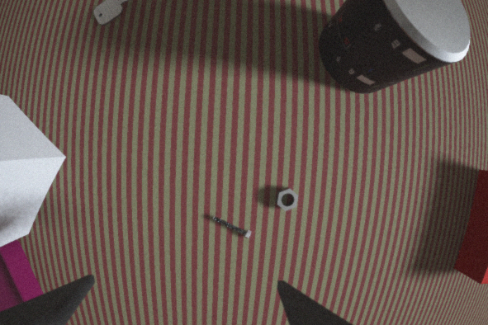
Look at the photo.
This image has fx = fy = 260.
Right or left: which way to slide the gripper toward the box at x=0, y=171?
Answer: left
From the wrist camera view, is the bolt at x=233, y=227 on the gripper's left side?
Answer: no
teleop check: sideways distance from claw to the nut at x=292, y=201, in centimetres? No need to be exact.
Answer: 8 cm to the right
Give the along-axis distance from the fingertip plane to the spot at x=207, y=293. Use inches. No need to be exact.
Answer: 3 in
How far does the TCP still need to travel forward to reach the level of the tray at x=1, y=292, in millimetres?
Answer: 95 mm
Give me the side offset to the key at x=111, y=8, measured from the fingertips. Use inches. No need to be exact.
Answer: 3 in to the left
